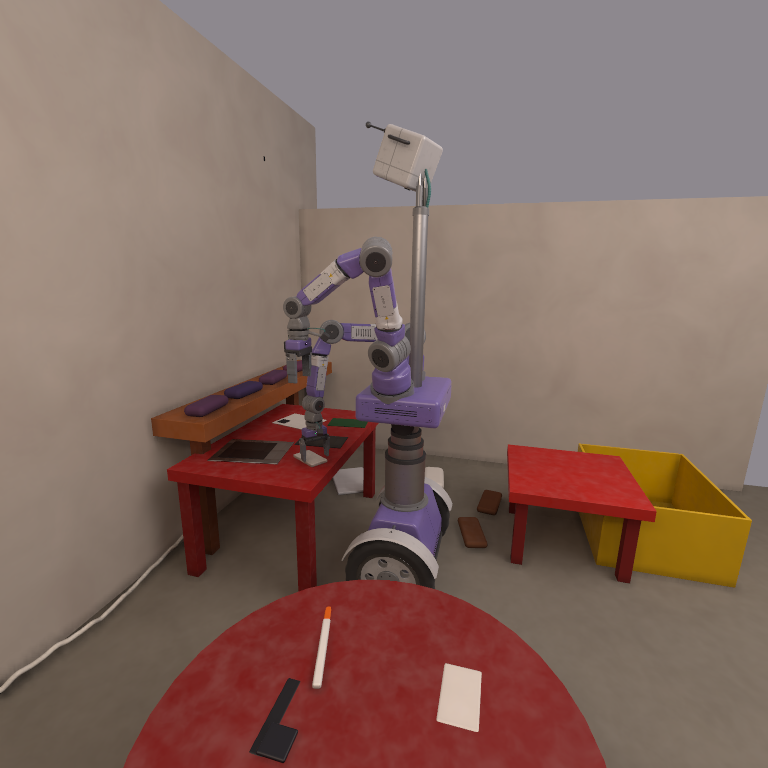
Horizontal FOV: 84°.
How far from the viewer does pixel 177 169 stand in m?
1.838

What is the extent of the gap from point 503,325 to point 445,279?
0.482 meters

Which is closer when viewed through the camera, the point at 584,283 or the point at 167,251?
the point at 167,251

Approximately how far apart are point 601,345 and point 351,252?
201.0 cm

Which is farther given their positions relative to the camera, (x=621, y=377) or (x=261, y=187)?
(x=621, y=377)

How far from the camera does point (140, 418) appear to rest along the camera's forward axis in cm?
174.6

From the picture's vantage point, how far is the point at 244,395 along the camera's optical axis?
2.104 metres

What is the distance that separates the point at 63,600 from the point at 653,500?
9.344 feet

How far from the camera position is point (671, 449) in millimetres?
2674

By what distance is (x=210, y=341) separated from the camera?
2.137 m

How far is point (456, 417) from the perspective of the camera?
9.800 feet

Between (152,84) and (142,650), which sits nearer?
(142,650)

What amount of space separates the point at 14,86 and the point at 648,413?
3239 mm

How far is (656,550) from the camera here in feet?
6.054

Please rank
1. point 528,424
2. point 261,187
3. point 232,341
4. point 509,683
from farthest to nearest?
point 528,424
point 261,187
point 232,341
point 509,683

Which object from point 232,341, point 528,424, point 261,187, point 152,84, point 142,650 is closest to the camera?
point 142,650

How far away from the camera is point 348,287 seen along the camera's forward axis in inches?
117.00

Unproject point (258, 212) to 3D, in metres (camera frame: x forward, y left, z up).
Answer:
(2.464, 0.726, 0.993)

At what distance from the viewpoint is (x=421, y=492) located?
1687 millimetres

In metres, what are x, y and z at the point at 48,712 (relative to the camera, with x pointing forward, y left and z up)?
(1.247, 0.983, -0.962)

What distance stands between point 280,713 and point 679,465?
2.433 meters

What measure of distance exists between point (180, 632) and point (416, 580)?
87.1 centimetres

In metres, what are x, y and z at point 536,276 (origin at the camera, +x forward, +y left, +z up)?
(2.645, -0.947, 0.668)
